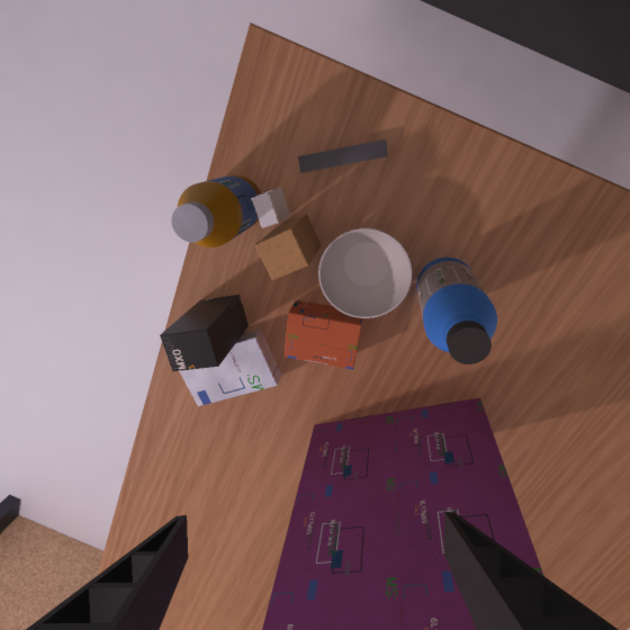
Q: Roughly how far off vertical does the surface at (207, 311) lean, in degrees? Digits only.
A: 0
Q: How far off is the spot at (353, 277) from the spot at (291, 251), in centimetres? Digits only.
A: 10.0
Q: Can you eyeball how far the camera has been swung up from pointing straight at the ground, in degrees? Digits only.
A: 24
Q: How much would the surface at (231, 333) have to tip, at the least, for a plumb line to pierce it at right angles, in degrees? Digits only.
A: 90
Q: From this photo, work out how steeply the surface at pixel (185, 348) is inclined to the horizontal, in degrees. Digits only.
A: 0
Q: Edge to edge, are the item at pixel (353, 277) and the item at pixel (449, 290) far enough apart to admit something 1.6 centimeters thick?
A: no
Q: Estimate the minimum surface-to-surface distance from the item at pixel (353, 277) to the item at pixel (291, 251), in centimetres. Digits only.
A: 0.7
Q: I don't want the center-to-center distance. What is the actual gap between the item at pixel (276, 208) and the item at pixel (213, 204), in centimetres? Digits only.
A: 0.5
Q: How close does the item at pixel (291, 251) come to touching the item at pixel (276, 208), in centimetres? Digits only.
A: 0.6
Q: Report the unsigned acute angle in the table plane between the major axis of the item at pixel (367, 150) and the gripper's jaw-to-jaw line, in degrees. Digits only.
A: 10
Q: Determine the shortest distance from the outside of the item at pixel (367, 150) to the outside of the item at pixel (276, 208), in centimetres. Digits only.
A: 2.6
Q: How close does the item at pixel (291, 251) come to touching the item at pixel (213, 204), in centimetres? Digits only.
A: 1.9
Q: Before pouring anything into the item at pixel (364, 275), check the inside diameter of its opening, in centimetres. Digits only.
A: 8.6
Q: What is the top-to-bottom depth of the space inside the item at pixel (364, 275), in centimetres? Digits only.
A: 3.8
